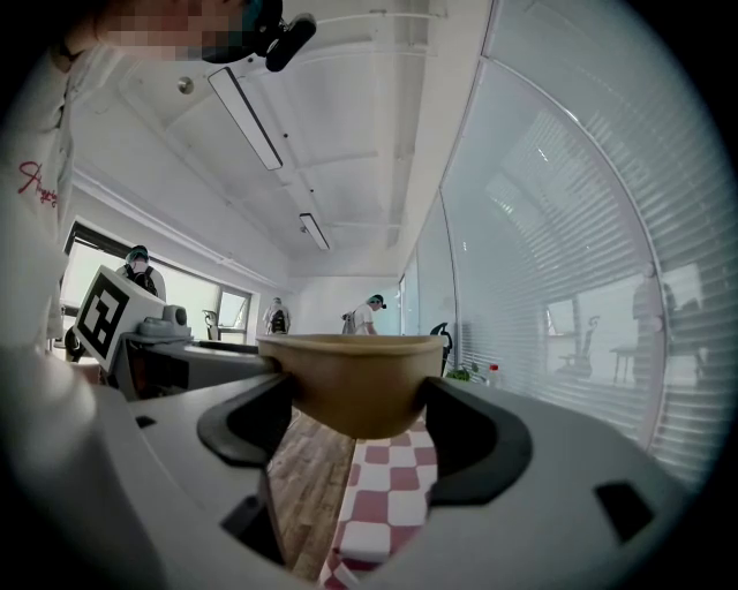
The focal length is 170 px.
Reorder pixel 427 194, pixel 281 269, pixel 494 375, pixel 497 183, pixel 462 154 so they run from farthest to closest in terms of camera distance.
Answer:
pixel 281 269 > pixel 427 194 > pixel 462 154 > pixel 497 183 > pixel 494 375

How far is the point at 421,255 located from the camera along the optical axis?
7.084 ft

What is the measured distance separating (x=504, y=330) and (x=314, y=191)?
3.27m

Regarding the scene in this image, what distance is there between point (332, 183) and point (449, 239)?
230.9 cm

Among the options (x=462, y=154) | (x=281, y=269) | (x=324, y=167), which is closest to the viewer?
(x=462, y=154)

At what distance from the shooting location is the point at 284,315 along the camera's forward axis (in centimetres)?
312.6

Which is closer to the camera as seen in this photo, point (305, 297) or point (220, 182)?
point (220, 182)

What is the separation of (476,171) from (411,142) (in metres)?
1.76

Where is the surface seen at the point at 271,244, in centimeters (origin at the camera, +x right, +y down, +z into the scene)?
(-213.9, -116.3, 376.1)

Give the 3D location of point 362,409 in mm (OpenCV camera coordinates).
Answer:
(0, 53, 70)

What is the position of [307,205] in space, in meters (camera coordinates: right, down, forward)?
(-0.987, -1.597, 2.863)

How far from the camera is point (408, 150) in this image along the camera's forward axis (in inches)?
79.10

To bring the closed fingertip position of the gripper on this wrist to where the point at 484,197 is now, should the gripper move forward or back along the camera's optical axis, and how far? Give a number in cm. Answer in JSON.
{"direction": "forward", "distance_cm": 64.9}

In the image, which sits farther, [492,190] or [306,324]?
[306,324]

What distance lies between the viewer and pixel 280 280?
4.17 metres

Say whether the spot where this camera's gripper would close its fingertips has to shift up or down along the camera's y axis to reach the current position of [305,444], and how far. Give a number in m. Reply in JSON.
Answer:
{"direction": "down", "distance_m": 1.372}

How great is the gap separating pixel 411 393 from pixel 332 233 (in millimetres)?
4335

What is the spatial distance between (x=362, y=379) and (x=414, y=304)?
2604 millimetres

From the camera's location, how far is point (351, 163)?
7.356 ft

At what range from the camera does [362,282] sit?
4472 millimetres

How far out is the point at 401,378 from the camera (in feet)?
0.23

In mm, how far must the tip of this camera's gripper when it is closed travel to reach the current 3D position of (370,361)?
46

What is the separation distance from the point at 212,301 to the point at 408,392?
12.473 ft

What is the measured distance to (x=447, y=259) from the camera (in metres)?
1.32

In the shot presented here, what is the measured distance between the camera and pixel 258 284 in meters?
3.57

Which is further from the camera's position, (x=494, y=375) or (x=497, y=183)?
(x=497, y=183)

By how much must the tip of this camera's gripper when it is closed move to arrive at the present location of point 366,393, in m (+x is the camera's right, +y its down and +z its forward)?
(0.009, -0.009, -0.037)
